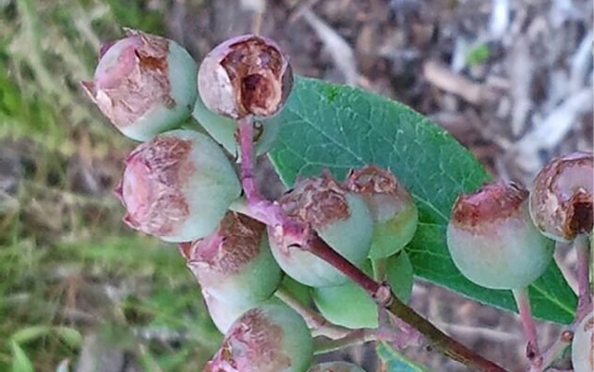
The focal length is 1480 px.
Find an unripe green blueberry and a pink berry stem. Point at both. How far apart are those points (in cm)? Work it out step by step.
Unripe green blueberry: pixel (177, 186), depth ≈ 13.2 cm
Pink berry stem: pixel (249, 185), depth ≈ 13.5 cm
Gap across the image ≈ 0.6 cm
Depth gap = 13.5 - 13.2 = 0.3 cm
Straight-line distance = √(gap across the image² + depth gap²) = √(0.6² + 0.3²) = 0.7 cm
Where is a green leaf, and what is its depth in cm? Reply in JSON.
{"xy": [414, 162], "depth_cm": 17.8}
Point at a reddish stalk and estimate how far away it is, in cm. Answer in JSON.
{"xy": [527, 322], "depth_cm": 15.0}
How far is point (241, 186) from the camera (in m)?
0.14
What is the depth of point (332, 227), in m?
0.14
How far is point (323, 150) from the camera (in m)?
0.18
